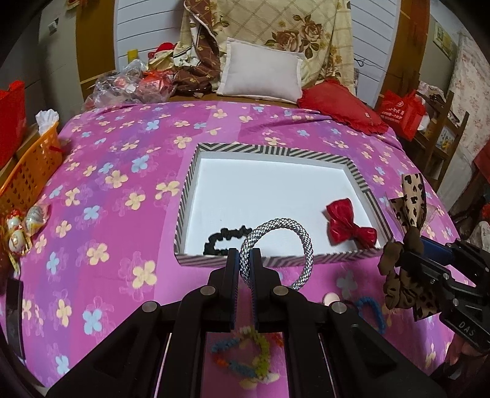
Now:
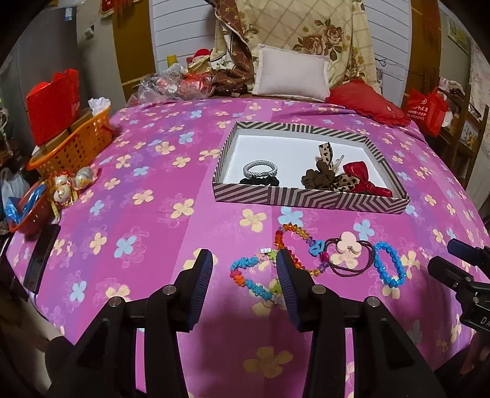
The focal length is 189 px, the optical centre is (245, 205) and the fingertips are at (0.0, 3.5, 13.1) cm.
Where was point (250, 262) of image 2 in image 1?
[231, 345]
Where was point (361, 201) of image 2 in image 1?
[346, 256]
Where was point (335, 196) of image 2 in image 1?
[319, 258]
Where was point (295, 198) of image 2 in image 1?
[274, 263]
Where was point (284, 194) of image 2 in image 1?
[261, 262]
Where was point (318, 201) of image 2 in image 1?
[300, 263]
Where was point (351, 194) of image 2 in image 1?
[336, 254]
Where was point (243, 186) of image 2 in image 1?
[211, 257]
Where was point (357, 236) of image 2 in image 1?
[340, 295]
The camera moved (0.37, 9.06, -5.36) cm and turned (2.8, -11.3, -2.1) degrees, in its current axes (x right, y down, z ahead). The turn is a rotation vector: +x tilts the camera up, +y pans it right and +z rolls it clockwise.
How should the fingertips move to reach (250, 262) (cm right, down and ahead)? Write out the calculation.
Same point in image 1: (231, 345)
Lens distortion: too large to triangulate
Estimated depth ≈ 20.4 cm
Right of the camera ≈ 0.6 cm
Down from the camera ≈ 6.4 cm
From the fingertips = (right, down, depth) − fingertips = (0.6, 6.4, 20.4) − (0.0, 3.5, 13.1) = (0.6, 2.9, 7.3) cm
Would closing now pinch that exact spot? no
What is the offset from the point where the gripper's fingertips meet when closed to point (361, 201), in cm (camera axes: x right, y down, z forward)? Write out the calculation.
Same point in image 1: (346, 256)
Lens distortion: too large to triangulate
Estimated depth ≈ 24.2 cm
Right of the camera ≈ 17.2 cm
Down from the camera ≈ -0.6 cm
From the fingertips = (right, down, depth) − fingertips = (17.2, -0.6, 24.2) − (0.0, 3.5, 13.1) = (17.2, -4.1, 11.1) cm
Would closing now pinch that exact spot? no
